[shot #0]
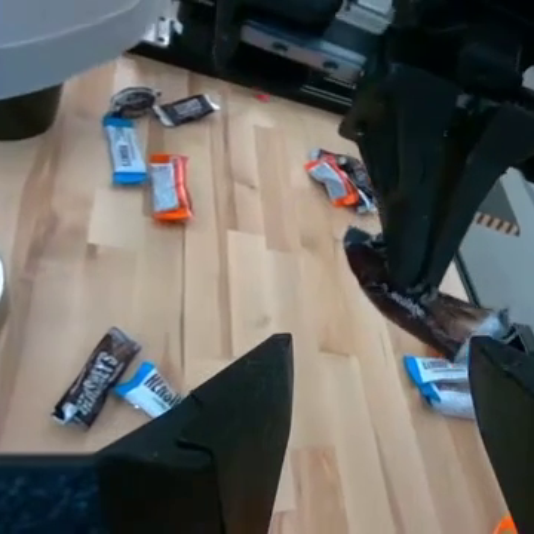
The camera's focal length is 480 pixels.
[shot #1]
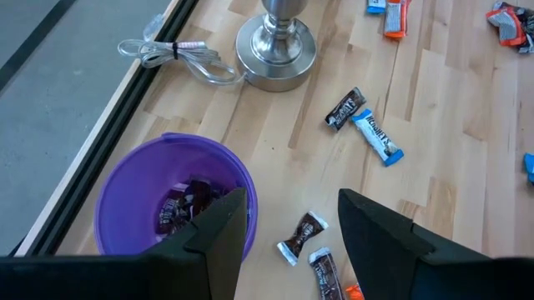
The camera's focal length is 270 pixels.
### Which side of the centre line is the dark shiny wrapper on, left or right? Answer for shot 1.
right

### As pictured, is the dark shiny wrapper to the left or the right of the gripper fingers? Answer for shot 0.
left

